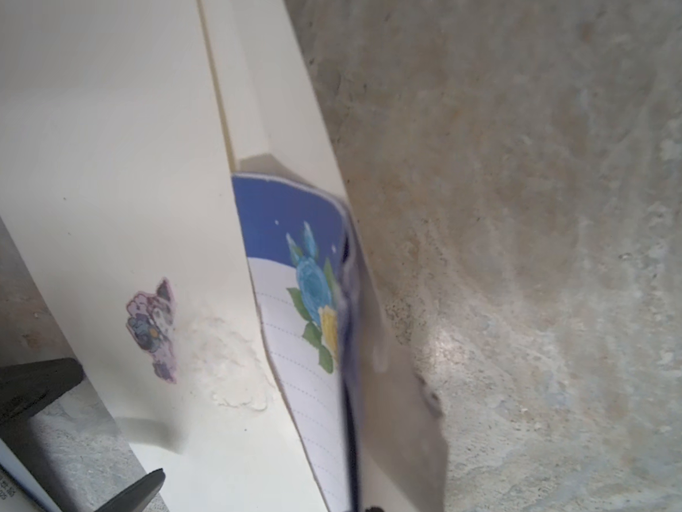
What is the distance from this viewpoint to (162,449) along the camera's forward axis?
164 mm

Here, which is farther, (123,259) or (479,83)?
(123,259)

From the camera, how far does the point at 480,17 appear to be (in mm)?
101

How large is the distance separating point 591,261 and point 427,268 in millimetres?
47

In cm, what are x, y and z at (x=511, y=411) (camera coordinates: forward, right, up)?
(12.9, 6.1, -5.2)

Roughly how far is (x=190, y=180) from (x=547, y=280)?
113 mm

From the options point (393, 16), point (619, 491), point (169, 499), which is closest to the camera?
point (393, 16)

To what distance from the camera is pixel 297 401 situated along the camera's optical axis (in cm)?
13.8

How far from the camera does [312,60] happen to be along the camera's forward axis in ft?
0.361

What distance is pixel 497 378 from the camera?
126mm

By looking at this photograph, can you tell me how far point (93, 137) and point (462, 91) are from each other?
0.110 m

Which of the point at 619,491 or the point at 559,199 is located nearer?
the point at 559,199

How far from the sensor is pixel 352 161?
11.5cm

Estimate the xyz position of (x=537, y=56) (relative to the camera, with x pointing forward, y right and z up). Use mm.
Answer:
(101, 49, 45)

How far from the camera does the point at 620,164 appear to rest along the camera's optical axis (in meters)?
0.104

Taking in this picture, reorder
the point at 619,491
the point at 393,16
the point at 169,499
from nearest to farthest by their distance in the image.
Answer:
the point at 393,16, the point at 619,491, the point at 169,499

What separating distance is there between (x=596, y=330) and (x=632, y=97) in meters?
0.061

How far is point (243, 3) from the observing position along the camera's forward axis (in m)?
0.109

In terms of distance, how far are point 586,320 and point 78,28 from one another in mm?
168

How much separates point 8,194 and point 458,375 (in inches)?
6.52

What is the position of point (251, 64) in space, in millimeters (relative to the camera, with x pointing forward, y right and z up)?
(112, -24, 47)

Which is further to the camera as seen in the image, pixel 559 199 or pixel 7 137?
pixel 7 137

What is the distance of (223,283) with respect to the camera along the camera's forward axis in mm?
132
